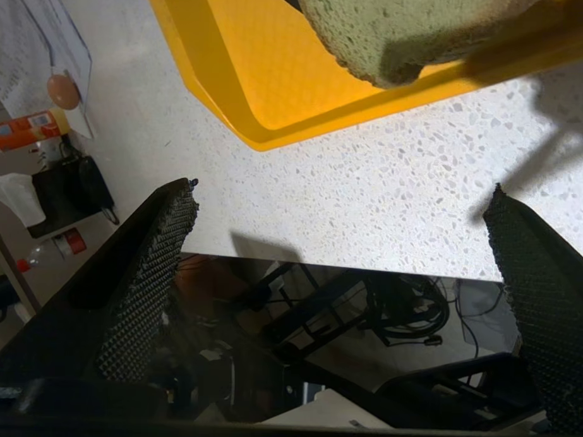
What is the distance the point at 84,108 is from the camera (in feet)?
2.435

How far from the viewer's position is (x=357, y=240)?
0.283 m

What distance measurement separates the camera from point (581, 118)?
15.0cm

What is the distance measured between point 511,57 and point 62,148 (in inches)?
38.27

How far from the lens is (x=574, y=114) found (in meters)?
0.151

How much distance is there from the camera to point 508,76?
15.0 cm

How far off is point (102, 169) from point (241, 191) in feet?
1.838

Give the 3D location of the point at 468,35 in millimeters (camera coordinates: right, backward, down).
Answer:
(61, -138, -63)

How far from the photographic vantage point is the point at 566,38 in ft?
0.442

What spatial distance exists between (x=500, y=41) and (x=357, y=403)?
1.444ft

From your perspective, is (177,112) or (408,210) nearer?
(408,210)

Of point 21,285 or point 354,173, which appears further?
point 21,285

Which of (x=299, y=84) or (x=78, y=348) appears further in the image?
(x=299, y=84)

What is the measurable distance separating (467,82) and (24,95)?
1006 mm

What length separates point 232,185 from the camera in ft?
1.336

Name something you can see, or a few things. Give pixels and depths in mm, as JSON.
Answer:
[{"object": "bread", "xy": [395, 29], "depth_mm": 154}, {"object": "egg", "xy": [64, 91], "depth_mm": 693}, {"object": "tray", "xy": [250, 73], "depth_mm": 303}]

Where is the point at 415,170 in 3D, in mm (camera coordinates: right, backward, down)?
(68, -220, -26)

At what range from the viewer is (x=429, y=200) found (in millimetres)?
221
